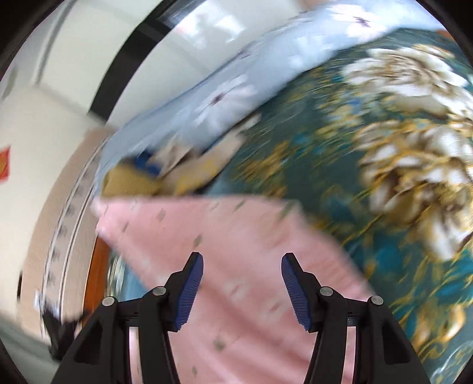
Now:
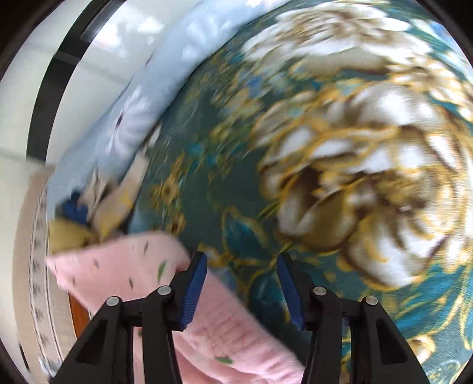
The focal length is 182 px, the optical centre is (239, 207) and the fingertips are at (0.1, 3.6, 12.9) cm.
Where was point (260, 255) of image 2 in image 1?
[353, 224]
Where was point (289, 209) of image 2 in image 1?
[379, 195]
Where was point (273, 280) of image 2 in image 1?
[360, 244]
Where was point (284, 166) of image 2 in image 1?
[378, 166]
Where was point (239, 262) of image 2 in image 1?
[336, 227]
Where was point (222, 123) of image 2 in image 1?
[328, 126]
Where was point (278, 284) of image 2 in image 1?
[365, 247]
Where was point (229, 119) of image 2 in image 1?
[335, 125]
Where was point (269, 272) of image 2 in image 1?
[358, 238]
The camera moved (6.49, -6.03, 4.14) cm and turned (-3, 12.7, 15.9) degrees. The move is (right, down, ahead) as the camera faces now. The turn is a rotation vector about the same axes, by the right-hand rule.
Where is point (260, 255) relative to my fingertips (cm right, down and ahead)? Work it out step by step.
In image 1: (353, 224)
Lens distortion: significant, but it mostly cancels in the depth
Without the rotation = (353, 224) rotated by (3, -12.7, -15.9) degrees = (302, 190)
Parallax in y = 190 - 255 = -65 px
Pixels from centre = 190 - 207 = -17 px
Depth = (focal length * move down - pixels from centre * move ahead) / parallax = (182 * (-6.03) - (-17) * 4.14) / (-65) = (-1097.46 - (-70.38)) / (-65) = -1027.08 / (-65) = 15.8 cm
Right of the camera = (x - centre x) * depth / focal length = (260 - 239) * 15.8 / 182 = 1.8 cm
Down from the camera = (y - centre y) * depth / focal length = (255 - 207) * 15.8 / 182 = 4.2 cm
From the fingertips = (right, down, depth) - fingertips = (1.8, 4.2, 15.8) - (0.1, 3.6, 12.9) = (1.7, 0.6, 2.9) cm
Between the fingers? no
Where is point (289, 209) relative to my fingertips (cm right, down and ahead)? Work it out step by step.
In image 1: (379, 195)
Lens distortion: too large to triangulate
Depth by eye ≈ 14.2 cm
Right of the camera = (x - centre x) * depth / focal length = (289 - 239) * 14.2 / 182 = 3.9 cm
Down from the camera = (y - centre y) * depth / focal length = (209 - 207) * 14.2 / 182 = 0.2 cm
From the fingertips = (right, down, depth) - fingertips = (3.9, 0.2, 14.2) - (0.1, 3.6, 12.9) = (3.8, -3.4, 1.3) cm
Between the fingers? no
